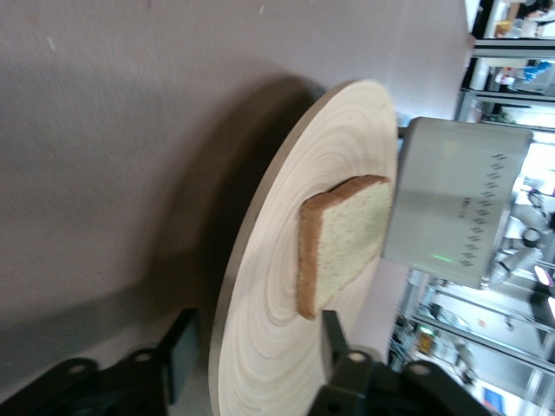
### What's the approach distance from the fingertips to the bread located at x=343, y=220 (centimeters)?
~10.3 cm

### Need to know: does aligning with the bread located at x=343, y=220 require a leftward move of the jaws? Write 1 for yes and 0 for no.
0

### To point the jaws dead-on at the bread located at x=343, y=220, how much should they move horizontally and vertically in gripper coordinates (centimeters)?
right by 6.0 cm / up by 4.7 cm

